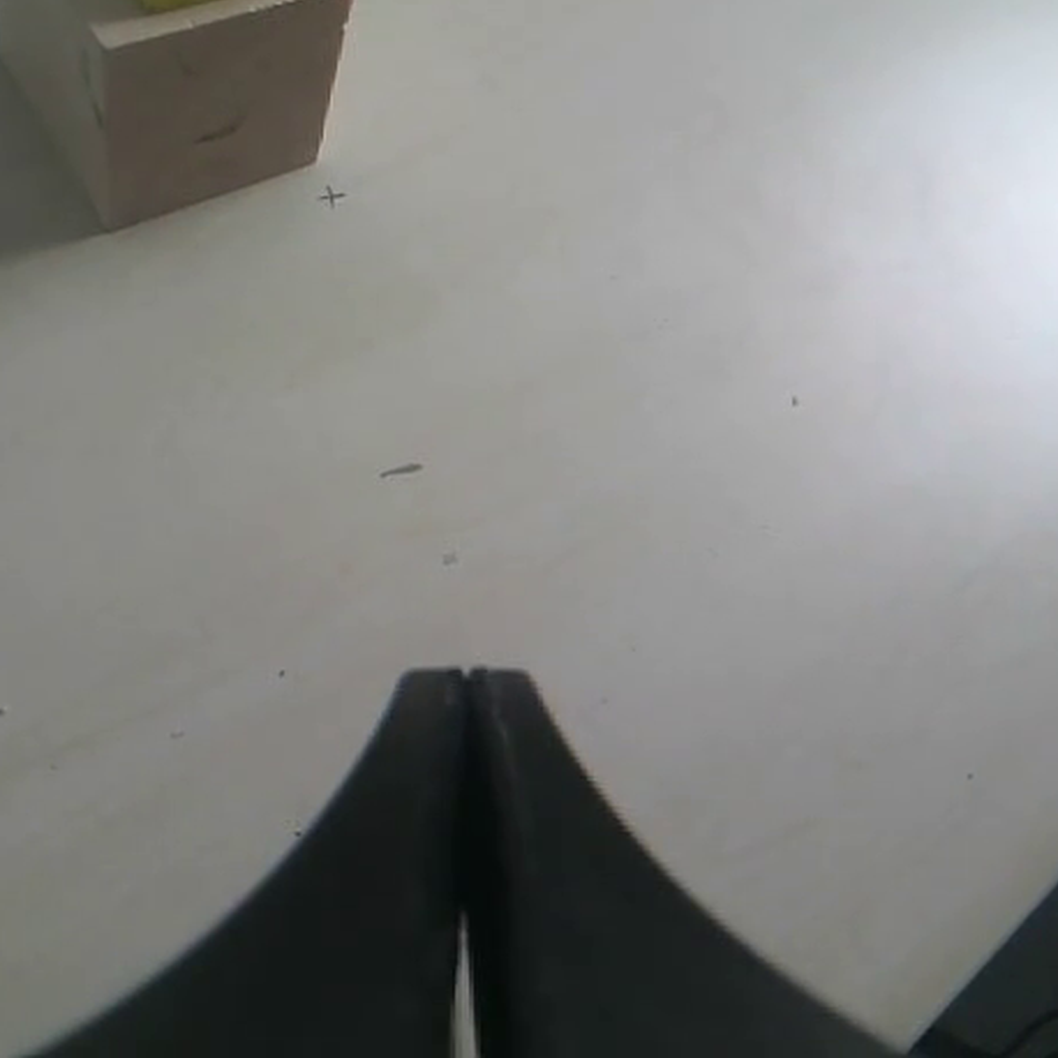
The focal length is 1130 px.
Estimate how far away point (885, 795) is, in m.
0.34
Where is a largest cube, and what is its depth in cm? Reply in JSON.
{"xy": [174, 109], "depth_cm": 33.0}
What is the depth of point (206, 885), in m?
0.29
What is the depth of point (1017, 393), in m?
0.43
